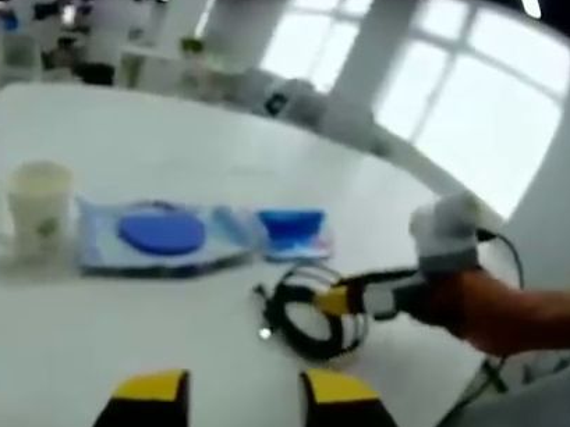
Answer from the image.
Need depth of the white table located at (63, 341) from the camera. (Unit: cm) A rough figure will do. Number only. 17
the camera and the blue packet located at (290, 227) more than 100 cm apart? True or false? False.
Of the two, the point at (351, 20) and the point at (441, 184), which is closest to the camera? point at (441, 184)
